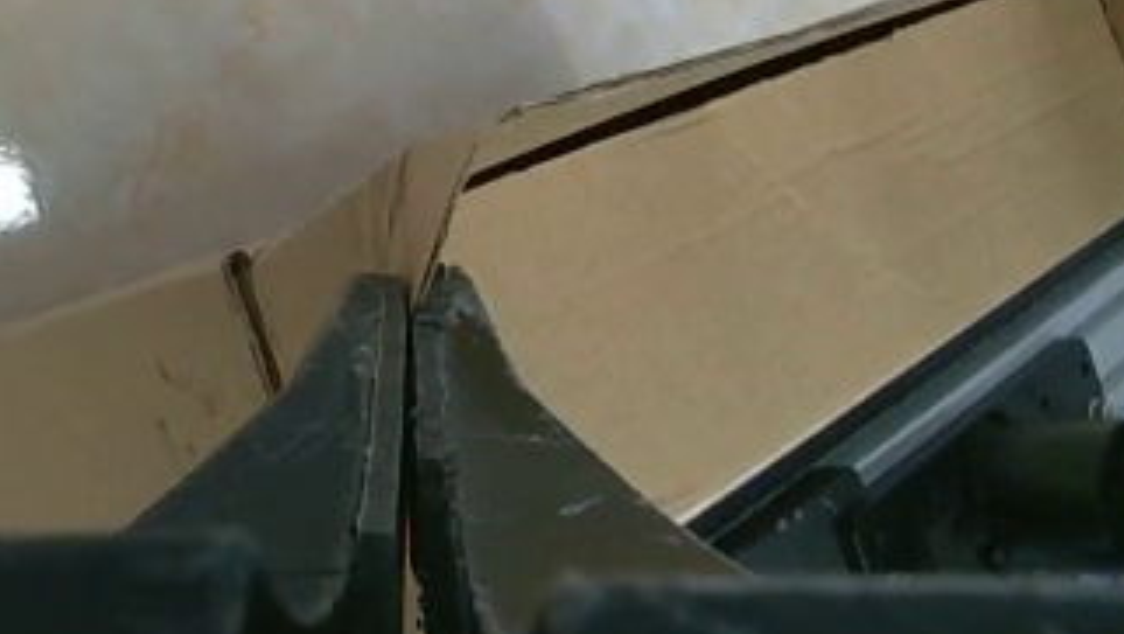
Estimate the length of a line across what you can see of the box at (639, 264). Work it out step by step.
True size ≈ 6.7 cm
Opposite edges: (587, 88), (710, 501)
Size in pixels = sqrt((710 - 587)^2 + (501 - 88)^2) = 431 px
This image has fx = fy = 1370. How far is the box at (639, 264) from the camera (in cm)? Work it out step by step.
Depth = focal length * true size / size in pixels = 1370 * 6.7 / 431 = 21.3 cm
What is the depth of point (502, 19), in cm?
45.9
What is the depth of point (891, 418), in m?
0.559
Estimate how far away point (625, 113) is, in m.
0.216
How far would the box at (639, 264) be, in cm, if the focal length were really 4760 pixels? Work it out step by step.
Depth = focal length * true size / size in pixels = 4760 * 6.7 / 431 = 74.0 cm
